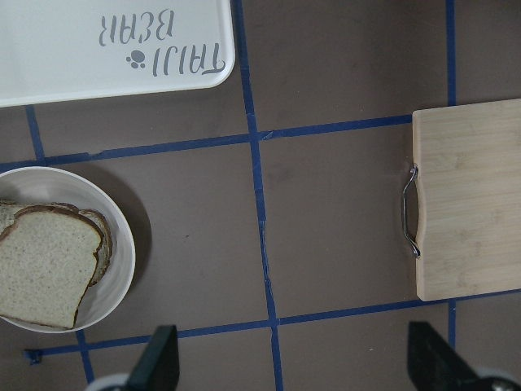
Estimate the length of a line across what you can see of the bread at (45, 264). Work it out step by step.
True span ~ 13.8 cm
Edges: (34, 323), (57, 206)
Span in the image = sqrt((57 - 34)**2 + (323 - 206)**2) = 119 px
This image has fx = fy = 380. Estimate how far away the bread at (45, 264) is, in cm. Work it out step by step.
Distance = focal length * true span / span in the image = 380 * 13.8 / 119 = 44.1 cm
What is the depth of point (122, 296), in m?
0.442
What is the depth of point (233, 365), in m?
0.499
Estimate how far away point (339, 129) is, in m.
0.445
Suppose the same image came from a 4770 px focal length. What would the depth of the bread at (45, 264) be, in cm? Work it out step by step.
Distance = focal length * true span / span in the image = 4770 * 13.8 / 119 = 553.2 cm
